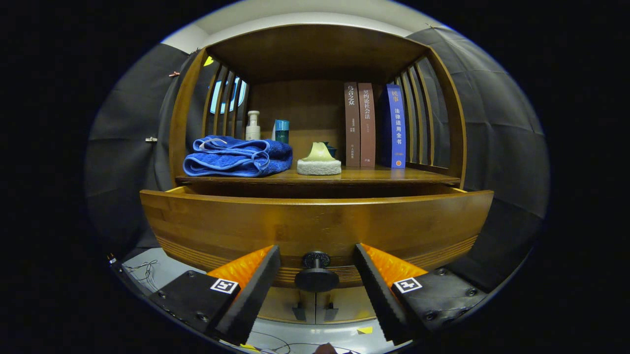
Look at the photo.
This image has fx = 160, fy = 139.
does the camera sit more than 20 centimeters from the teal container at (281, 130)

Yes.

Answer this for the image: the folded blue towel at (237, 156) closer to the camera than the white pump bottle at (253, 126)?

Yes.

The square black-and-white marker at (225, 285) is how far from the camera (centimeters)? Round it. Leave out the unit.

6

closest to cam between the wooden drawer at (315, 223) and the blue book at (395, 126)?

wooden drawer

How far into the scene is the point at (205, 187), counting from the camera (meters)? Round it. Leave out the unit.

0.23

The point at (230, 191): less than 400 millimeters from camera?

Yes.

